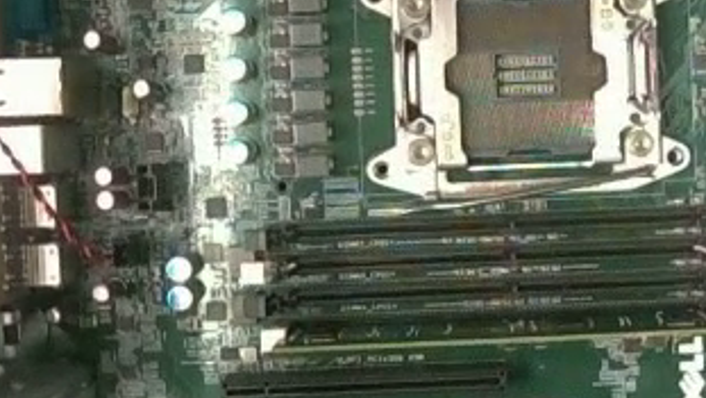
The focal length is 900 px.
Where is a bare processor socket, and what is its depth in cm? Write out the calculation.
Position in the image: (518, 73)
Endpoints: (394, 82), (657, 71)
Size in pixels = √((657 - 394)² + (82 - 71)²) = 263 px
True size ≈ 8.4 cm
Depth = focal length · true size / size in pixels = 900 · 8.4 / 263 = 28.7 cm
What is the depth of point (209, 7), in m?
0.289
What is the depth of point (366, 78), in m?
0.290
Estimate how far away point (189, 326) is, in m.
0.290
